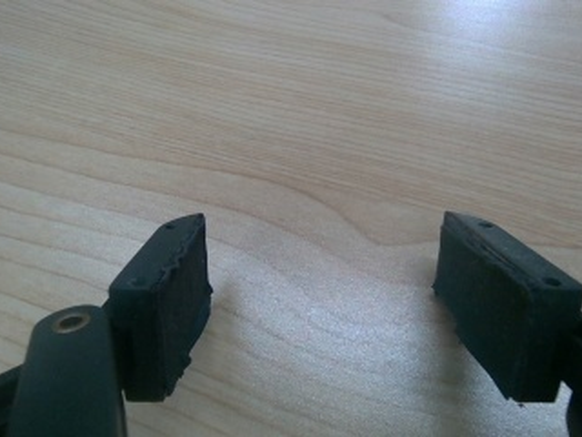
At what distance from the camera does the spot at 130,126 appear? 15cm from the camera.
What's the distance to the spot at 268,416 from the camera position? I'd say 9cm.
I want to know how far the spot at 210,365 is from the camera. Its depth is about 10cm.
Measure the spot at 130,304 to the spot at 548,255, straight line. That's roughly 11cm.
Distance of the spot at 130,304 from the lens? About 6cm from the camera.
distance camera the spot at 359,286 About 11cm from the camera.
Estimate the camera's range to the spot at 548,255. Roughly 11cm.
